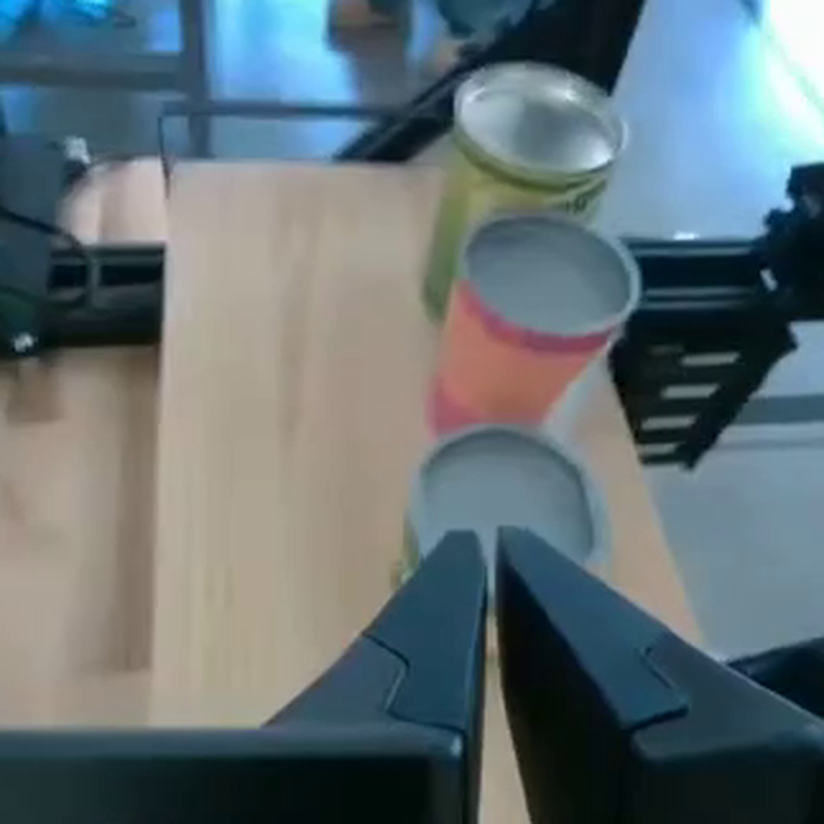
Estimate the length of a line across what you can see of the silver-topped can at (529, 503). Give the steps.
Real size ≈ 6.1 cm
Opposite edges: (409, 507), (601, 501)
Apparent size = √((601 − 409)² + (507 − 501)²) = 192 px
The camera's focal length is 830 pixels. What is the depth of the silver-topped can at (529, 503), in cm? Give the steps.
Distance from the camera = focal length × real size / apparent size = 830 × 6.1 / 192 = 26.4 cm
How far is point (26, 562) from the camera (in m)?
0.433
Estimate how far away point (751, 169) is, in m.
2.072
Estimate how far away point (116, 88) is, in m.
1.873
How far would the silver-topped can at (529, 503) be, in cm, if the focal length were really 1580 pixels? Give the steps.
Distance from the camera = focal length × real size / apparent size = 1580 × 6.1 / 192 = 50.2 cm
